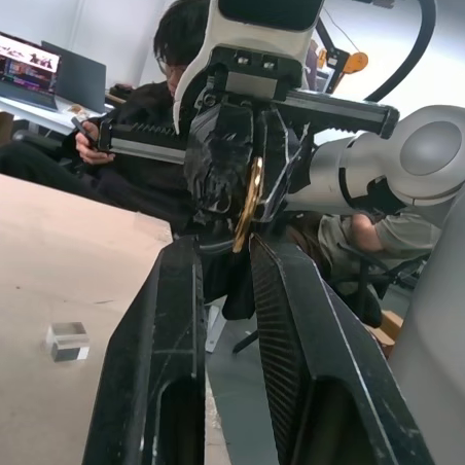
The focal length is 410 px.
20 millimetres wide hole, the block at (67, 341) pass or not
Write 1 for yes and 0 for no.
0
